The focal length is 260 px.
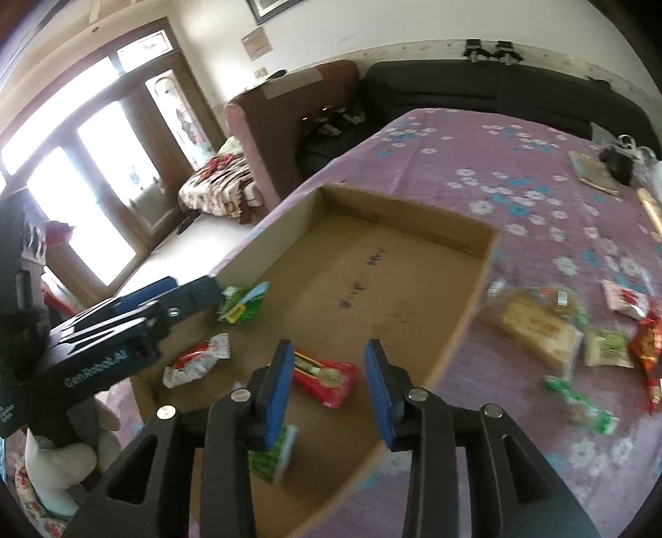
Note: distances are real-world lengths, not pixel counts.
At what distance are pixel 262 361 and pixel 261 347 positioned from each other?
1.4cm

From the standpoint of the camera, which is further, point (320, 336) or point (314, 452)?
point (320, 336)

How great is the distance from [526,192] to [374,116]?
4.574 ft

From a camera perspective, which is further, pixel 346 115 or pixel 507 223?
pixel 346 115

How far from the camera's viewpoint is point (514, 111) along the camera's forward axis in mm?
777

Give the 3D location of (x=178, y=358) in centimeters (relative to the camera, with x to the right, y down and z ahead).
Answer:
(-14.3, 7.4, 20.1)

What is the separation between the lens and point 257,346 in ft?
0.683

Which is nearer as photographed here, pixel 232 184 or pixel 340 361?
pixel 340 361

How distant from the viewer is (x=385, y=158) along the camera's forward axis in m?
0.359

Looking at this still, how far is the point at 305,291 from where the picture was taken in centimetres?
23.3

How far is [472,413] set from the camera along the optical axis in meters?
0.066

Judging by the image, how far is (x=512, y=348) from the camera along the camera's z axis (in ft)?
0.473

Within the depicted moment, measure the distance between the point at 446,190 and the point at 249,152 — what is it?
1181mm

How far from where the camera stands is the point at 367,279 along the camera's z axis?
22.1 cm

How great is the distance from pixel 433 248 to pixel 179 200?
2.796 meters

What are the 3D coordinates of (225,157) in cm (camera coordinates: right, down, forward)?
(-96.2, -112.8, 201.0)

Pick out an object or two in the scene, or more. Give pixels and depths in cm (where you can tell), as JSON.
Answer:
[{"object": "shallow cardboard box", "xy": [414, 223], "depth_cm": 22.8}, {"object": "white-and-red packet", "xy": [196, 359], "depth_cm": 19.5}, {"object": "green-and-white packet", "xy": [271, 452]}, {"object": "green packet", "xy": [242, 303], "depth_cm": 20.5}, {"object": "red snack bar", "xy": [327, 378], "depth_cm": 16.0}]

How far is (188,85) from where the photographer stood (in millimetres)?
2003
